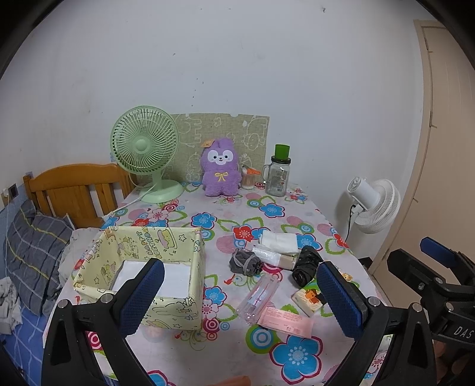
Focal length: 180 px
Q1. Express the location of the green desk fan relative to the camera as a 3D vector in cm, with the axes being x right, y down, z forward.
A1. (-26.5, -19.9, 43.1)

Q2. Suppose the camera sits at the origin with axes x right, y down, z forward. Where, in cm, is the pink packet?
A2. (9.3, 19.3, 24.5)

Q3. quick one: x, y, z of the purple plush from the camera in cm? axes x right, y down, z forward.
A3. (-6.1, -10.3, 62.3)

